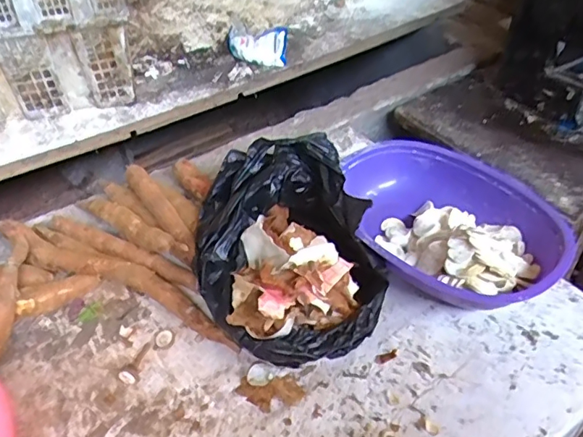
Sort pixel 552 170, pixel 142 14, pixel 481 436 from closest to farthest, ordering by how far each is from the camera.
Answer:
pixel 481 436 → pixel 552 170 → pixel 142 14

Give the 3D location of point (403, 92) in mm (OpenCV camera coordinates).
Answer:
(215, -240, 985)

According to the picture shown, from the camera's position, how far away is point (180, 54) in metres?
1.052

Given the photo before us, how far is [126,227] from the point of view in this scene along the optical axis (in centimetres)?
69.0

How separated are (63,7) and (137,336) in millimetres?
886

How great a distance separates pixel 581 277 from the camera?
1.131 m

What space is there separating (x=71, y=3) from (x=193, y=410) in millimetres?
1001

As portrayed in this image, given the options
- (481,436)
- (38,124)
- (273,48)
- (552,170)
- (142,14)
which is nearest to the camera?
(481,436)

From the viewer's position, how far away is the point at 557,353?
562 mm

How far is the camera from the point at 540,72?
84.1 cm

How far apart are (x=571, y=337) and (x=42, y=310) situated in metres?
0.620

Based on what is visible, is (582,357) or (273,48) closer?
(582,357)

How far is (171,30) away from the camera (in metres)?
1.135

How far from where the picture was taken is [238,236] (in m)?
0.647

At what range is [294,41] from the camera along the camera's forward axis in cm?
105.7

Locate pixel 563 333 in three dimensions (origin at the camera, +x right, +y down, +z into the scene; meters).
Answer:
(0.307, 0.130, 0.580)

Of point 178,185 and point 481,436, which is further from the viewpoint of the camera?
point 178,185

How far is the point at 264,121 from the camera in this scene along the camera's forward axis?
5.441 feet

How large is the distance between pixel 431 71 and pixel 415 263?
0.487 m

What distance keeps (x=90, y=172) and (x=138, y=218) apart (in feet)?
3.146

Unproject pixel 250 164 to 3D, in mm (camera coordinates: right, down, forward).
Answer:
(-53, -69, 659)

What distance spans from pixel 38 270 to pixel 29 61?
1.177 feet

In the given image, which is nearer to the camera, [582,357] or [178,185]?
[582,357]
